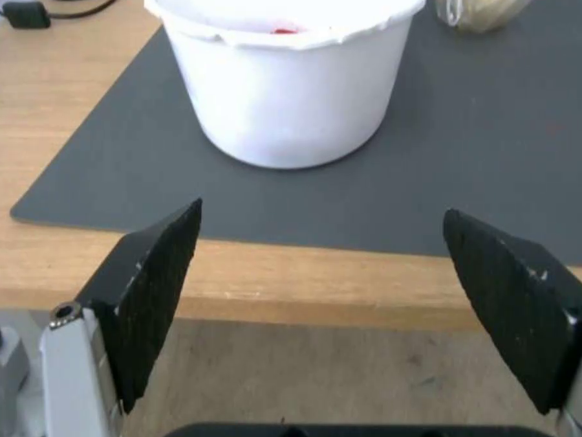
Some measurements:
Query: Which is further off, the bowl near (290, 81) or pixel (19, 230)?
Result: pixel (19, 230)
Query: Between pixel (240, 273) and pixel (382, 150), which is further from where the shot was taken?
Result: pixel (382, 150)
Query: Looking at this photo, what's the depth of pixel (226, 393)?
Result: 92.7 centimetres
